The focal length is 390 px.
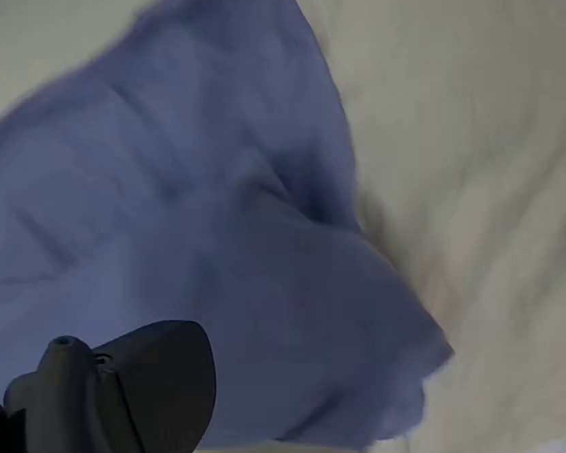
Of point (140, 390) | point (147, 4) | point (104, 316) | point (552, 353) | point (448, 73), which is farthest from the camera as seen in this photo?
point (147, 4)

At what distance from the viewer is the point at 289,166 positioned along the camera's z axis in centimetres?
24.1

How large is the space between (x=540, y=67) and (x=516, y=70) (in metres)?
0.02

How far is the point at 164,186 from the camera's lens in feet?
0.87

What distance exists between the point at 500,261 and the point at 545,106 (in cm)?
11.1

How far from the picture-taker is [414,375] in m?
0.18

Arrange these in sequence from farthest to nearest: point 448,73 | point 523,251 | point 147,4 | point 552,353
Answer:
point 147,4 > point 448,73 > point 523,251 > point 552,353

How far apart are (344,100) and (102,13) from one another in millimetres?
358

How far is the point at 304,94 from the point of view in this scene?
249mm

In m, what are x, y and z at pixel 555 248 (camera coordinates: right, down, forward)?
(0.146, 0.018, 0.175)

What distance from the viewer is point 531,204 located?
0.615 feet

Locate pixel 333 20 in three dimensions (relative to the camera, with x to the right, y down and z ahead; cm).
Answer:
(3.4, -16.5, 28.1)

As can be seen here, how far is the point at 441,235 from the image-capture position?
203mm

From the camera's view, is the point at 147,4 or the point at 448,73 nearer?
the point at 448,73

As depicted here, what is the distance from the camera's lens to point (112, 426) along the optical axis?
0.231 ft

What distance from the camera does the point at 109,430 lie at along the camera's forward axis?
69 millimetres

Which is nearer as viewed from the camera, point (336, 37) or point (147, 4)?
point (336, 37)

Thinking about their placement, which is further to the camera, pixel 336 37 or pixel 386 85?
pixel 336 37

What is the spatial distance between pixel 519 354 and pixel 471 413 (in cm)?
4.0

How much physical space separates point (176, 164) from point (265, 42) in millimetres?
112

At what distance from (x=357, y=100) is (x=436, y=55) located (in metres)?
0.07

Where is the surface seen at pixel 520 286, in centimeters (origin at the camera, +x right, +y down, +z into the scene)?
(12.2, 3.7, 17.8)

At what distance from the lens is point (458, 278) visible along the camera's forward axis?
0.631ft
